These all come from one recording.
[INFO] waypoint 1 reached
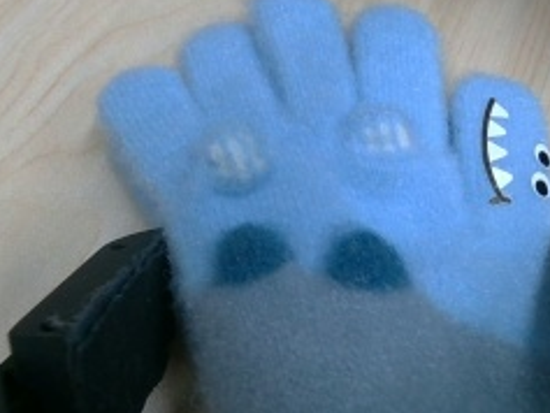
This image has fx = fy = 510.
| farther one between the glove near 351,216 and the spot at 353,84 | spot at 353,84 |
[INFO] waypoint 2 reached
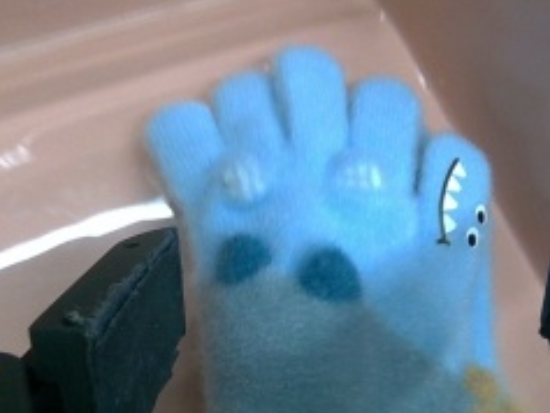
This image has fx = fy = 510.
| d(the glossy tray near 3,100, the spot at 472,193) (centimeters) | 14.0 |
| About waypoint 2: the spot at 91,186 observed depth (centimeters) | 15.2 |
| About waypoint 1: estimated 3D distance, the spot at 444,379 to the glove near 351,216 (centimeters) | 2.7 |
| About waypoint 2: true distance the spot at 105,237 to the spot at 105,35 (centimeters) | 6.6 |
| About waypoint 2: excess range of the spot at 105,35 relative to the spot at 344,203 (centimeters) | 3.1 |
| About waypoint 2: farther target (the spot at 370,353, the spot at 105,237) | spot at 105,237 |
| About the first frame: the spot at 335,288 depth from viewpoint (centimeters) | 6.8 |
